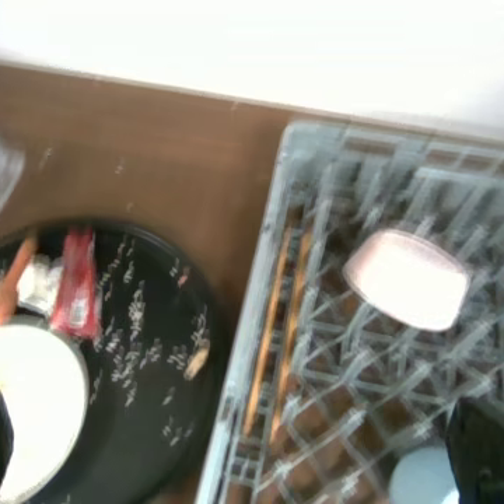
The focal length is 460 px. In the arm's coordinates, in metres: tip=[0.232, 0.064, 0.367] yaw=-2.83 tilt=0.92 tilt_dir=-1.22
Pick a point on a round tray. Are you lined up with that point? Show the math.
Round tray: pixel (137, 452)
Where the gripper would land if lowered vertically: (242, 475)
Gap right in the image ≈ -0.103 m
Gap up in the image ≈ 0.019 m
Image right, in the arm's axes = (cos(yaw), sin(yaw)) = (cos(-2.83), sin(-2.83)) = (-0.952, -0.307)
Image up, in the arm's axes = (-sin(yaw), cos(yaw)) = (0.307, -0.952)
Move = gap right × image right + gap up × image up = -0.103 × (-0.952, -0.307) + 0.019 × (0.307, -0.952) = (0.104, 0.014) m
Target = tip + move = (0.232, 0.064) + (0.104, 0.014) = (0.336, 0.078) m
Distance to move = √(0.104² + 0.014²) = 0.105 m
Lined up (within 0.02 m)? 0.105 ≥ 0.02, so no
